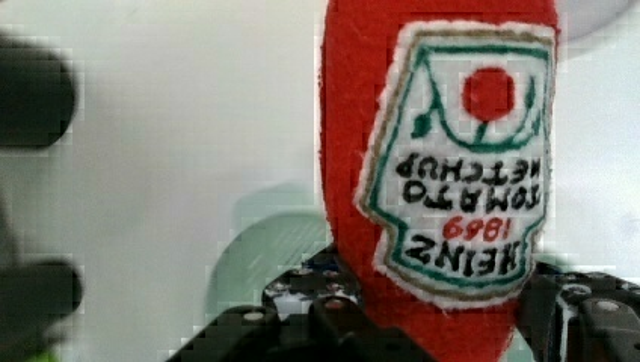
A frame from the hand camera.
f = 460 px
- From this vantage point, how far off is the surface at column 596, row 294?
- 118 millimeters from the camera.
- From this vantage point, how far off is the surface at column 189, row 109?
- 418 millimeters from the camera.
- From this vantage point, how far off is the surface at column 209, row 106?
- 420 millimeters from the camera.
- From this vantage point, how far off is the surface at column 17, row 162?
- 406 millimeters from the camera.
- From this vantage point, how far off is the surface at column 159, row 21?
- 414 millimeters from the camera.
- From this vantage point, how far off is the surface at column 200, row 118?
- 419 millimeters from the camera.
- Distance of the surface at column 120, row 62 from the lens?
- Somewhere near 410 millimeters.
